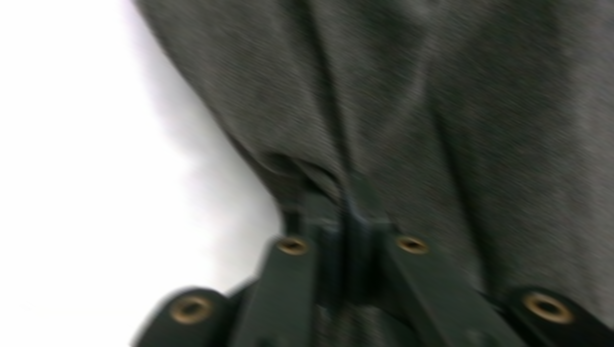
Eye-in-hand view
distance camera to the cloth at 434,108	143 mm
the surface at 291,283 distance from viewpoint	60 mm
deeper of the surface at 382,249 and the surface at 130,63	the surface at 130,63
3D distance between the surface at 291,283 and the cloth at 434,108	116 mm
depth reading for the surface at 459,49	134 mm
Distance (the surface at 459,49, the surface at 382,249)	102 mm
